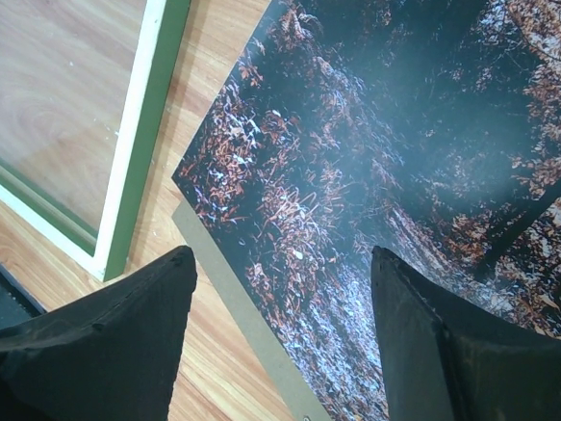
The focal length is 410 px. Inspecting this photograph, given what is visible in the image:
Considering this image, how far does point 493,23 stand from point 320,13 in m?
0.085

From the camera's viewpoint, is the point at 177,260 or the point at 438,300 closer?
the point at 438,300

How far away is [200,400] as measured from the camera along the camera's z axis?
326 mm

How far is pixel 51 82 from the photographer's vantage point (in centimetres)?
33.8

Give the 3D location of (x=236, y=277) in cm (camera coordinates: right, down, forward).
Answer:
(-2.8, 4.3, 26.7)

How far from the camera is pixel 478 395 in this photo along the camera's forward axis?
0.060 metres

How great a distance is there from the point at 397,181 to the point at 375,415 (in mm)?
122

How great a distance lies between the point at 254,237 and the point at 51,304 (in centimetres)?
26.3

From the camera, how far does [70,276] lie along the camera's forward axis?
1.241 ft

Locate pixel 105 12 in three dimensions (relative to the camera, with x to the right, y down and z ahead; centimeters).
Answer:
(-12.4, -14.1, 29.5)

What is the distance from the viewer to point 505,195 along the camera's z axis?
166 mm

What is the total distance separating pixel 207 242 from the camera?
11.03 inches

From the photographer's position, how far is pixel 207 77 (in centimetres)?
26.4

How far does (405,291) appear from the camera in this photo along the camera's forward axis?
0.325ft

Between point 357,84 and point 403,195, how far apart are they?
0.194 feet

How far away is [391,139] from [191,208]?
0.149m

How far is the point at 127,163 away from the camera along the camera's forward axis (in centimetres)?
28.7

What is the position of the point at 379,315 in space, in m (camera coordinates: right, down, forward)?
(0.031, 0.033, 0.129)

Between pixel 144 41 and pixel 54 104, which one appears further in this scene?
pixel 54 104

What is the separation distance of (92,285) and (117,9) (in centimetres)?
22.5

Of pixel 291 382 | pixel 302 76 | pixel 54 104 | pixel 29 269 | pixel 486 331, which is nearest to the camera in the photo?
pixel 486 331

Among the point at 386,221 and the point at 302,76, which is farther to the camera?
the point at 302,76

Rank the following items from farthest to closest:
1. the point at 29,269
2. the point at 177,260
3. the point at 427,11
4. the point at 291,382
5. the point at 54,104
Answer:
the point at 29,269 → the point at 54,104 → the point at 291,382 → the point at 427,11 → the point at 177,260
